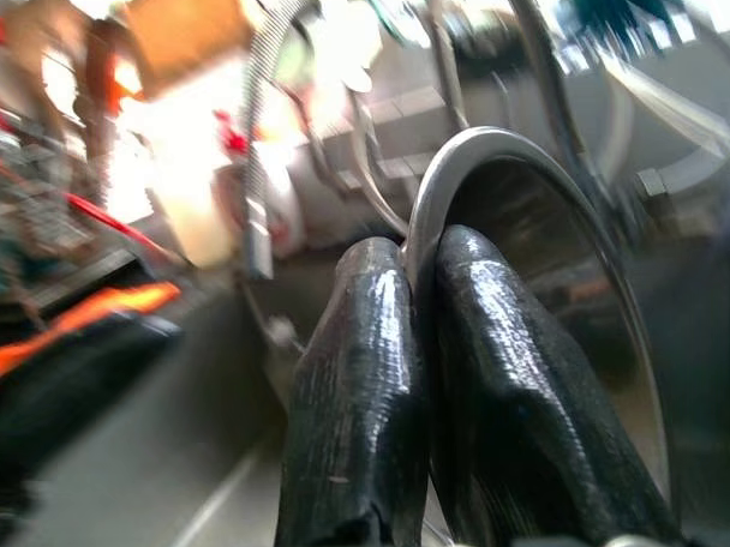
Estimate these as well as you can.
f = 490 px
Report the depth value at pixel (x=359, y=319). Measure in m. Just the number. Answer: 0.065
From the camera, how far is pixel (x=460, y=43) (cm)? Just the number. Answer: 41.7
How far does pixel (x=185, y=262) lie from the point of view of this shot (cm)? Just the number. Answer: 61.2
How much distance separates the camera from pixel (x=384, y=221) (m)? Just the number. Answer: 0.543
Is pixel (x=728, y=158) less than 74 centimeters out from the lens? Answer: Yes.
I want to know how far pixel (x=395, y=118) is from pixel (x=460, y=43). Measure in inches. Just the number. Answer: 4.0
